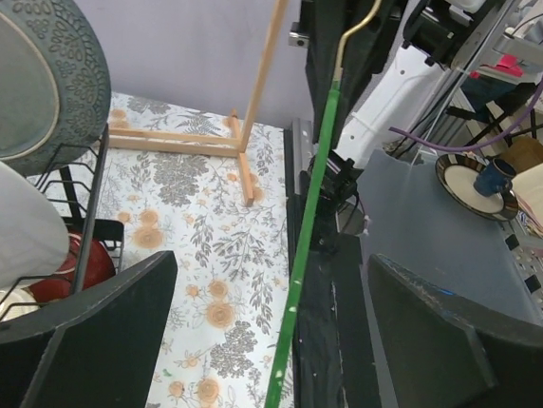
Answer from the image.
the point at column 119, row 166 camera depth: 68.0 cm
the point at column 156, row 34 camera depth: 76.6 cm
the point at column 539, row 183 camera depth: 134.6 cm
the point at column 317, row 260 camera depth: 65.7 cm
the point at column 304, row 0 camera depth: 25.4 cm
the point at column 220, row 320 camera depth: 53.7 cm
